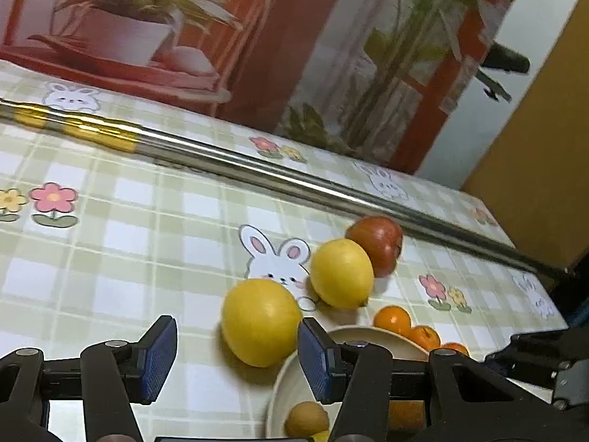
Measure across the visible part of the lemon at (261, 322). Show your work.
True span ~ 5.7 cm
Endpoints: (261, 279), (261, 367)
Span in the image = 367 - 279 = 88 px
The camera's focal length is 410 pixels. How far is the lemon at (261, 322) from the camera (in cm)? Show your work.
Distance from the camera = focal length * true span / span in the image = 410 * 5.7 / 88 = 26.6 cm
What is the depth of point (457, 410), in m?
0.062
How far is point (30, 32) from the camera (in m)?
0.556
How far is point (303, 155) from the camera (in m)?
0.555
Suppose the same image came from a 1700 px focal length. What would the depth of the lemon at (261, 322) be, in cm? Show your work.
Distance from the camera = focal length * true span / span in the image = 1700 * 5.7 / 88 = 110.1 cm
